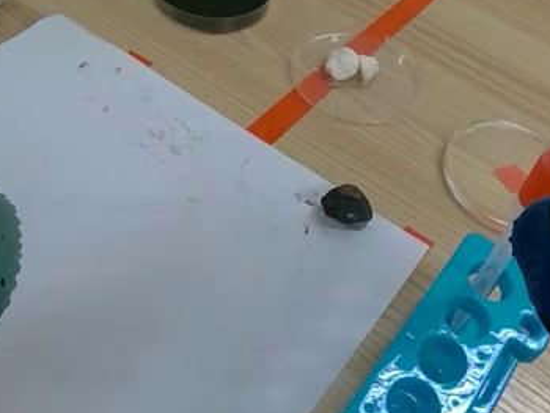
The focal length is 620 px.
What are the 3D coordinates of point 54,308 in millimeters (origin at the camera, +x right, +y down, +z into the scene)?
(-107, 50, 309)

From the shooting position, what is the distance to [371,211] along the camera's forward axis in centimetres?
34.6

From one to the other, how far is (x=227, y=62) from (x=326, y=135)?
0.091 m

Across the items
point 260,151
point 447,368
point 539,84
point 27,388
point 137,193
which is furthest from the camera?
point 539,84

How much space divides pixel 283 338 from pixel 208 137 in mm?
139

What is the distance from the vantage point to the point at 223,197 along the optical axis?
1.170 feet

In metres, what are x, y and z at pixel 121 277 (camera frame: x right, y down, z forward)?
(-0.078, 0.036, 0.321)

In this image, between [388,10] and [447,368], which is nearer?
[447,368]

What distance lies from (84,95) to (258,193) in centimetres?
13.2

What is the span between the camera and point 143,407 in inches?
11.14

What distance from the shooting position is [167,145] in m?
0.376

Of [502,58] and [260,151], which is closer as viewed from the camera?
[260,151]

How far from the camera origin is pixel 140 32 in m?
0.437

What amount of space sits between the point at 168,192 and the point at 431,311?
17.5cm

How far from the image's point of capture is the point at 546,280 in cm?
10.0

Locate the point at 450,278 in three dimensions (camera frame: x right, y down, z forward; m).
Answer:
(0.073, 0.030, 0.250)

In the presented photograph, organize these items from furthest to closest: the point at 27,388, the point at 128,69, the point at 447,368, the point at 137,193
the point at 128,69, the point at 137,193, the point at 27,388, the point at 447,368

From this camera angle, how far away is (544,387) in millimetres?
301

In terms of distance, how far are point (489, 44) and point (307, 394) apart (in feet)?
1.041

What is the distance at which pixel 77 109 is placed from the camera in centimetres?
38.8

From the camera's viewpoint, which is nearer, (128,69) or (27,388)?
(27,388)

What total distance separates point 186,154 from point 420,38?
0.694 feet

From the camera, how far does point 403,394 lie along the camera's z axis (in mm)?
224
